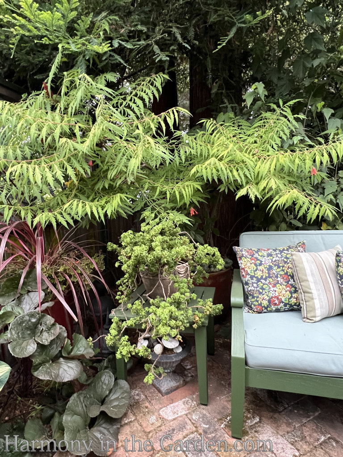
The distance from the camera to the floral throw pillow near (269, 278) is 1.76 meters.
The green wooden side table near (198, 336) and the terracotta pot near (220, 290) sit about 0.81 meters from each other.
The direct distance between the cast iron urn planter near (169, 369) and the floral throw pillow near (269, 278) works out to 0.75 meters.
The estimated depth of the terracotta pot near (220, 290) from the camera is 2.41 meters.
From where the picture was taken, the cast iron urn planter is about 1.77 meters away.
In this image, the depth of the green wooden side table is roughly 1.63 meters.
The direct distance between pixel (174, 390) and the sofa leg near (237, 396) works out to 0.45 meters.
